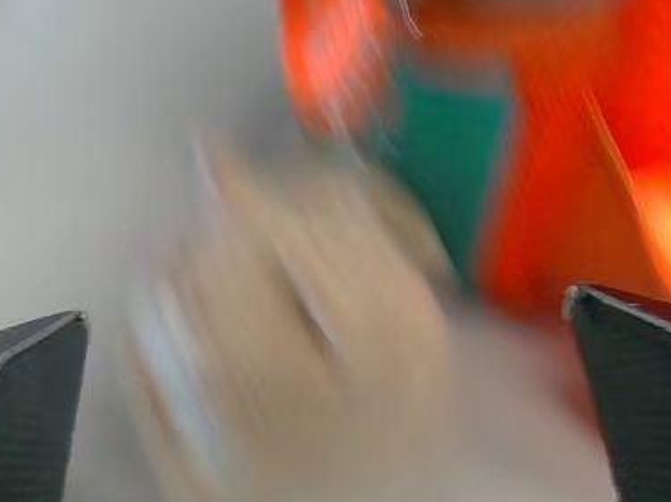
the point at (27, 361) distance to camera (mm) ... 77
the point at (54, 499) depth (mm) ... 82
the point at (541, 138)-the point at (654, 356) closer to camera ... point at (654, 356)
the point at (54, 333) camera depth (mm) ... 86
